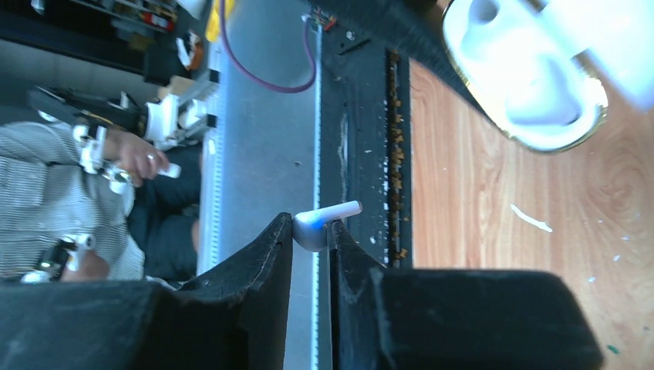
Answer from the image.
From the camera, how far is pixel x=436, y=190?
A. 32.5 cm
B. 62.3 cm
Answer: A
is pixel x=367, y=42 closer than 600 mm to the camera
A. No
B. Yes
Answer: B
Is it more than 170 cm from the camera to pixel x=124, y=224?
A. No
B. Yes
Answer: A
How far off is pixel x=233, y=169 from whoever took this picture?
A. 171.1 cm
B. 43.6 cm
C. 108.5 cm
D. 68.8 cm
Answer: D
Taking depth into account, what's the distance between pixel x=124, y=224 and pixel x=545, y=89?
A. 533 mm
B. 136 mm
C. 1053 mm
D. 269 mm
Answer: C
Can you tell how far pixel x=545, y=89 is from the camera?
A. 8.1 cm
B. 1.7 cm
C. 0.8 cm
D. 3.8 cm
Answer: A
